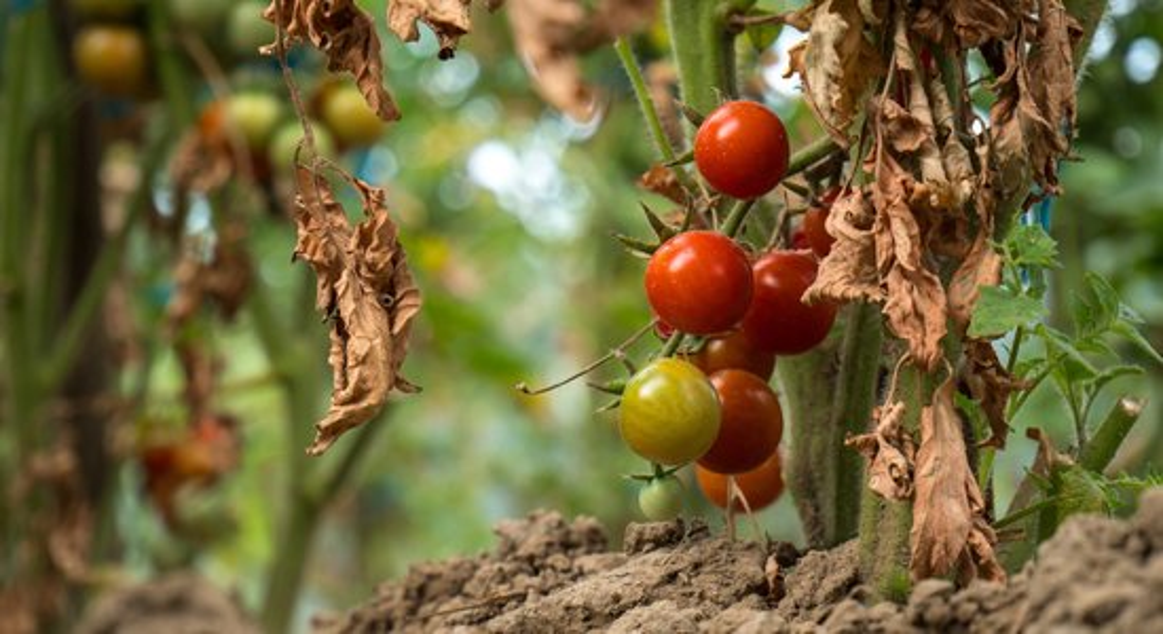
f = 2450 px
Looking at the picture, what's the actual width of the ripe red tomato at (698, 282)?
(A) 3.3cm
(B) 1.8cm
(A) 3.3cm
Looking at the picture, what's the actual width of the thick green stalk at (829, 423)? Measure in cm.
2.7cm.
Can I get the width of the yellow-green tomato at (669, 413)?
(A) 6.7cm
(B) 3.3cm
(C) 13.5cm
(B) 3.3cm
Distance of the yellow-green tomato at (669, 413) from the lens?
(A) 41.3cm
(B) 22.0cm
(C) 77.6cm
(C) 77.6cm
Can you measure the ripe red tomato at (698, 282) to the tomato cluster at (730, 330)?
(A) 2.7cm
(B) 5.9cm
(B) 5.9cm
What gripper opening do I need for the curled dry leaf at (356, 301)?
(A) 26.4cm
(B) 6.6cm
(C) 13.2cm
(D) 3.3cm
(D) 3.3cm
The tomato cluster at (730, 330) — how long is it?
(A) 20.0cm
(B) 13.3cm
(B) 13.3cm
